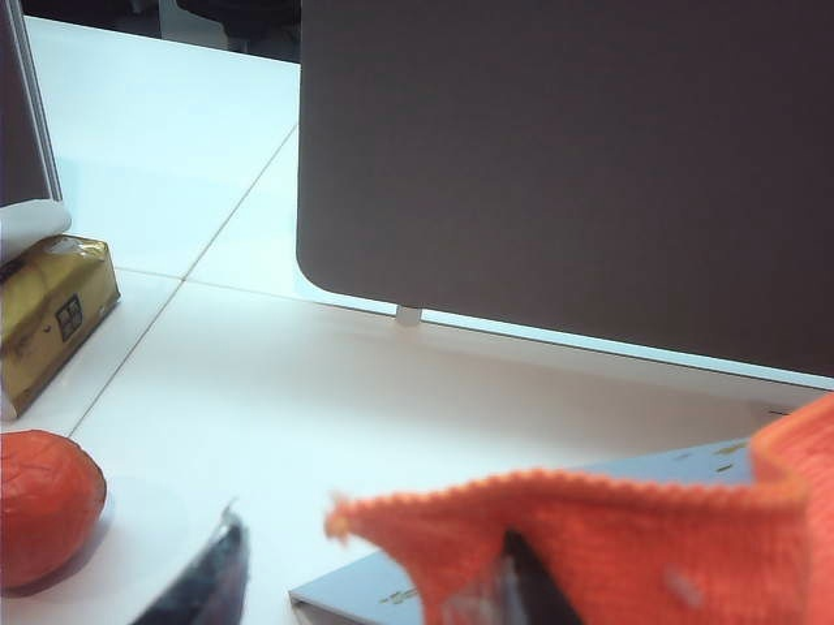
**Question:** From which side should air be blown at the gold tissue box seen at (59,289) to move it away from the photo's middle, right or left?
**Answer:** right

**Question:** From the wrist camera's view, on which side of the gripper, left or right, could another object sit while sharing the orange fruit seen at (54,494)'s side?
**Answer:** left

